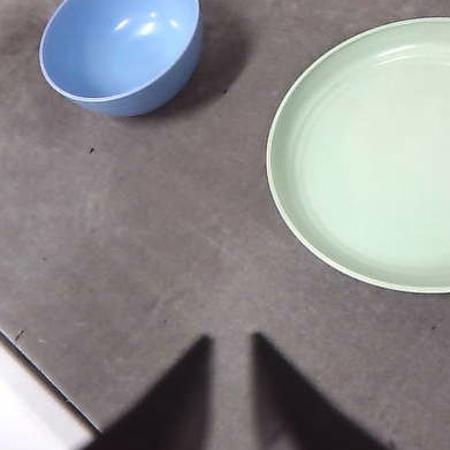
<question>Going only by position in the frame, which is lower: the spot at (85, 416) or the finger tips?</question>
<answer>In the frame, the spot at (85, 416) appears lower than the finger tips.</answer>
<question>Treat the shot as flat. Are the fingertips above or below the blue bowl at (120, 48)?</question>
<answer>The fingertips appear below the blue bowl at (120, 48) in the shot.</answer>
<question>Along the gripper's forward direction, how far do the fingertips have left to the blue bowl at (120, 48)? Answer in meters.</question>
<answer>I'd say 0.387 m.</answer>
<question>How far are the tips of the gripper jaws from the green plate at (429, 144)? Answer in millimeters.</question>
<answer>About 281 mm from the green plate at (429, 144).</answer>
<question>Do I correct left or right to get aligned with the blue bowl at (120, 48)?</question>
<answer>Left, judging by the image.</answer>
